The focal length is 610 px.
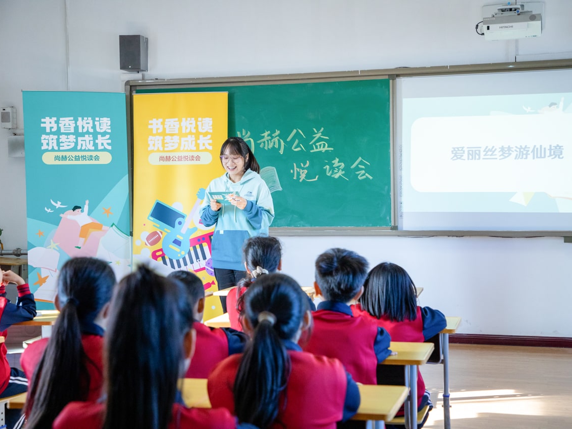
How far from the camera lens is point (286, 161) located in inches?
205

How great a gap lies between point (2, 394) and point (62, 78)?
12.4ft

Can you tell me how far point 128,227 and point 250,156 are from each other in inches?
73.4

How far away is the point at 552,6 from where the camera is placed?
4.67 meters

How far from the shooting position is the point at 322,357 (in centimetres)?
148

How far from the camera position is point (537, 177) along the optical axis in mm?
4711

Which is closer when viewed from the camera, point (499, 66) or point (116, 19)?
point (499, 66)

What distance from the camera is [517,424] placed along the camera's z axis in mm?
3161

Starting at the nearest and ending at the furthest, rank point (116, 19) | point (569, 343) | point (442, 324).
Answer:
point (442, 324) < point (569, 343) < point (116, 19)

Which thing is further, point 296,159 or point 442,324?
point 296,159

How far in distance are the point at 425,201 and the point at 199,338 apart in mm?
3331

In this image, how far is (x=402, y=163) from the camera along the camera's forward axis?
16.3 ft

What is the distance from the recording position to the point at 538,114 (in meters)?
4.71

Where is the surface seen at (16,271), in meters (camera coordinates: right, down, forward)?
(-2.52, 0.53, 5.78)

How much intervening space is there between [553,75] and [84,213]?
157 inches

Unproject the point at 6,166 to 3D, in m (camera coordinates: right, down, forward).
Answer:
(-2.66, -0.46, 5.88)

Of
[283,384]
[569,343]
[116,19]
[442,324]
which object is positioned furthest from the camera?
[116,19]

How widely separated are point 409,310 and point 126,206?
11.4ft

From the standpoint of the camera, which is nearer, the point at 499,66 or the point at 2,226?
the point at 499,66

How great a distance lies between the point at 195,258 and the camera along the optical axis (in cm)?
532

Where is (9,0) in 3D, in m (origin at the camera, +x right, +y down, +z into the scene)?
(-2.62, -2.03, 5.87)

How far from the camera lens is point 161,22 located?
18.0 ft

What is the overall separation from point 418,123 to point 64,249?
3.19 meters
